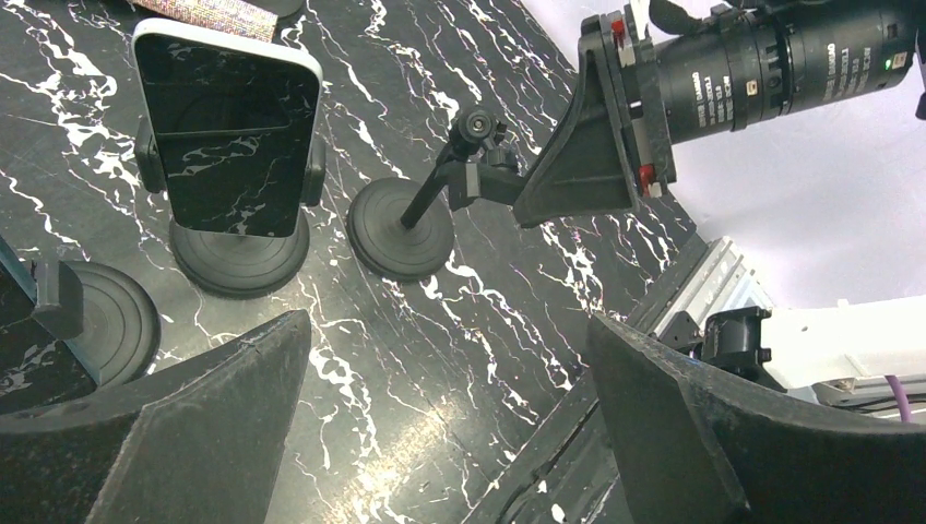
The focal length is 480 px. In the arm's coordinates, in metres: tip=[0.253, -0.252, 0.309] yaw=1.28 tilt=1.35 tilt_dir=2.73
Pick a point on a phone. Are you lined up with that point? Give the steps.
Phone: pixel (229, 86)
Going straight down, the gripper lands at: (290, 422)
Error right in the picture: about -0.081 m
Error up in the picture: about 0.105 m
Picture right, in the arm's axes = (cos(yaw), sin(yaw)) = (cos(1.28), sin(1.28)) = (0.287, 0.958)
Picture up, in the arm's axes = (-sin(yaw), cos(yaw)) = (-0.958, 0.287)
Move = error right * picture right + error up * picture up = -0.081 * (0.287, 0.958) + 0.105 * (-0.958, 0.287) = (-0.124, -0.047) m
New position = tip + move = (0.253, -0.252) + (-0.124, -0.047) = (0.129, -0.299) m
Length of the move = sqrt((-0.124)^2 + (-0.047)^2) = 0.133 m
Lined up (within 0.02 m)? 0.133 >= 0.02, so no
